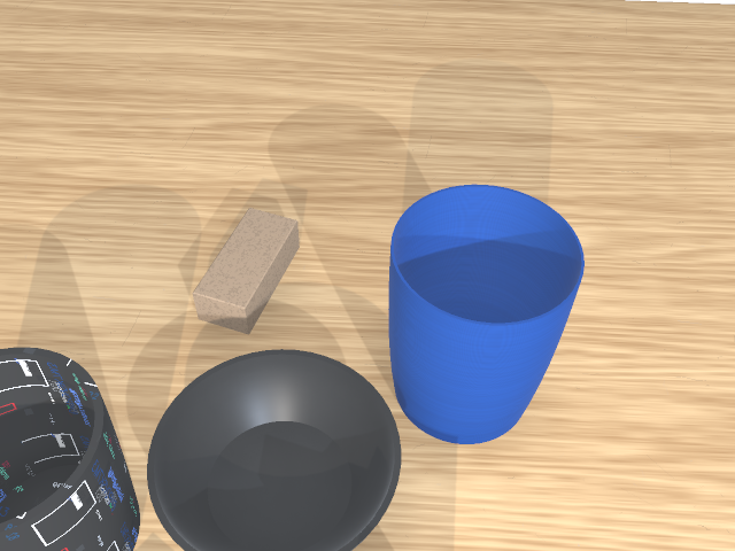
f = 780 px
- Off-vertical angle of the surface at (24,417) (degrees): 3
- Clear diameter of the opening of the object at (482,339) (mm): 105
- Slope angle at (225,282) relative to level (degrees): 0
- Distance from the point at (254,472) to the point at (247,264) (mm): 157
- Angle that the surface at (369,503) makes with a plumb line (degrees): 34
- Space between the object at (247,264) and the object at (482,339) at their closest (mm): 106
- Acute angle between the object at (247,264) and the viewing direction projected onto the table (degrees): 18
